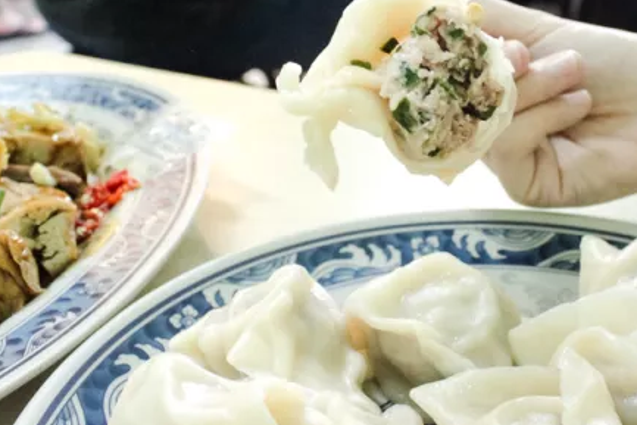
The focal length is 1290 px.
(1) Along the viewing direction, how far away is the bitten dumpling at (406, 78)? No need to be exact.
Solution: 40 centimeters.
